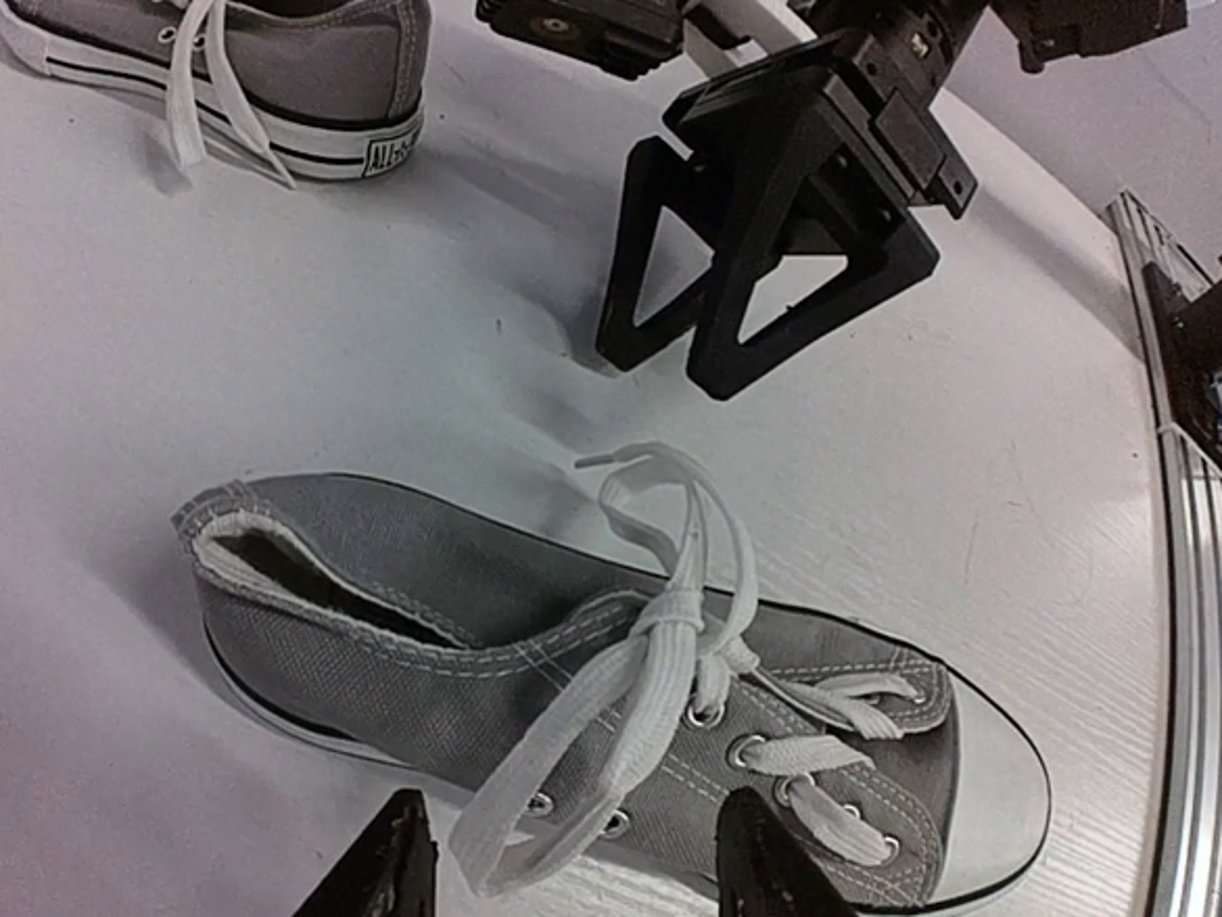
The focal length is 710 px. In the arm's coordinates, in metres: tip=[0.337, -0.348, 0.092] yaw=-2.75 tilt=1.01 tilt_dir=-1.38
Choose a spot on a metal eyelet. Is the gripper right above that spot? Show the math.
Metal eyelet: pixel (742, 744)
Going straight down, the gripper lands at: (536, 819)
Error right in the image ≈ 0.048 m
Error up in the image ≈ 0.016 m
Image right, in the arm's axes = (cos(yaw), sin(yaw)) = (cos(-2.75), sin(-2.75)) = (-0.924, -0.382)
Image up, in the arm's axes = (-sin(yaw), cos(yaw)) = (0.382, -0.924)
Move = error right × image right + error up × image up = 0.048 × (-0.924, -0.382) + 0.016 × (0.382, -0.924) = (-0.038, -0.033) m
New position = tip + move = (0.337, -0.348) + (-0.038, -0.033) = (0.299, -0.381) m
Length of the move = √((-0.038)² + (-0.033)²) = 0.050 m
Lined up (within 0.02 m)? 0.050 ≥ 0.02, so no
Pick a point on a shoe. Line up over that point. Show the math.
Shoe: pixel (604, 698)
Going straight down, the gripper lands at: (536, 819)
Error right in the image ≈ 0.009 m
Error up in the image ≈ 0.021 m
Image right, in the arm's axes = (cos(yaw), sin(yaw)) = (cos(-2.75), sin(-2.75)) = (-0.924, -0.382)
Image up, in the arm's axes = (-sin(yaw), cos(yaw)) = (0.382, -0.924)
Move = error right × image right + error up × image up = 0.009 × (-0.924, -0.382) + 0.021 × (0.382, -0.924) = (0.000, -0.023) m
New position = tip + move = (0.337, -0.348) + (0.000, -0.023) = (0.337, -0.371) m
Length of the move = √(0.000² + (-0.023)²) = 0.023 m
Lined up already (within 0.02 m)? 0.023 ≥ 0.02, so no
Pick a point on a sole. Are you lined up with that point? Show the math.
Sole: pixel (316, 153)
Going straight down, the gripper lands at: (536, 819)
Error right in the image ≈ -0.082 m
Error up in the image ≈ 0.206 m
Image right, in the arm's axes = (cos(yaw), sin(yaw)) = (cos(-2.75), sin(-2.75)) = (-0.924, -0.382)
Image up, in the arm's axes = (-sin(yaw), cos(yaw)) = (0.382, -0.924)
Move = error right × image right + error up × image up = -0.082 × (-0.924, -0.382) + 0.206 × (0.382, -0.924) = (0.154, -0.159) m
New position = tip + move = (0.337, -0.348) + (0.154, -0.159) = (0.491, -0.507) m
Length of the move = √(0.154² + (-0.159)²) = 0.221 m
Lined up (within 0.02 m)? 0.221 ≥ 0.02, so no
